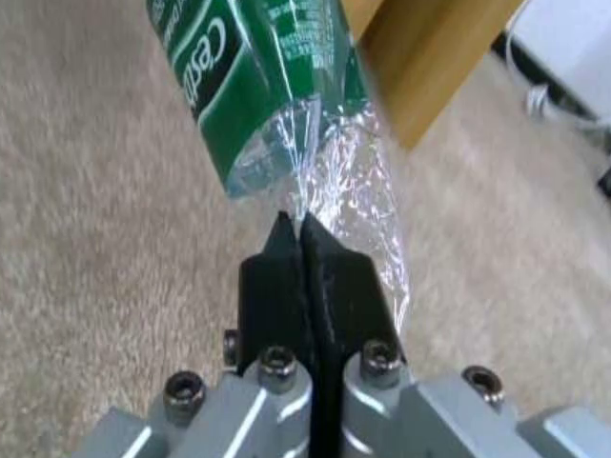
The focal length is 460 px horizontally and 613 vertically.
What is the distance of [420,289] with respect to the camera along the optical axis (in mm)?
465

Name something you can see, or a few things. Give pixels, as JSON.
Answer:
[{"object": "green label", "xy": [244, 36]}]

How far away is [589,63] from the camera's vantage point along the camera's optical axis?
4.997 feet

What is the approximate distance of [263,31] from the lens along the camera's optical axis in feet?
0.462

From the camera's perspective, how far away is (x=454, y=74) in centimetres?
57.4

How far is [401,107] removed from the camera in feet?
1.936

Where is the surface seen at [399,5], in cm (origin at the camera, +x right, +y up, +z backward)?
(11.5, 20.8, -59.5)

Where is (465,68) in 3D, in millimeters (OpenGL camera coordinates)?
(186, 142, -572)

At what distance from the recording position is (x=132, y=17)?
406 millimetres

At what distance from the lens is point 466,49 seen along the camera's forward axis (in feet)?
1.831

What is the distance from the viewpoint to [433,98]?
1.928 ft
